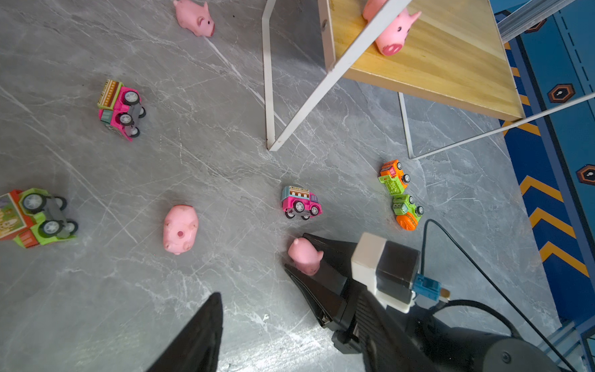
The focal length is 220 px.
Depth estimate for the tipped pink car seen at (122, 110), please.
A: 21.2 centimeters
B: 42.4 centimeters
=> A
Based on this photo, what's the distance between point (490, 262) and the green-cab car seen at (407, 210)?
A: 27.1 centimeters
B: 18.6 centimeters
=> A
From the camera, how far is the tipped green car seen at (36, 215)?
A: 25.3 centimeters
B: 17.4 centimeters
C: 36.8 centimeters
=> B
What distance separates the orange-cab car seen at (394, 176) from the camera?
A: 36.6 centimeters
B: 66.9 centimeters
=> A
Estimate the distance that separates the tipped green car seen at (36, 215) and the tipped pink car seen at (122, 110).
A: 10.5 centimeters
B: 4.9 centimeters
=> A
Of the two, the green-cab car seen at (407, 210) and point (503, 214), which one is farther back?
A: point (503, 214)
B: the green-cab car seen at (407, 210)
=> A
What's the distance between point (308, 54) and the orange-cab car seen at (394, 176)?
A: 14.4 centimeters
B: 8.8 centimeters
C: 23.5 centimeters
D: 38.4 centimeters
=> C
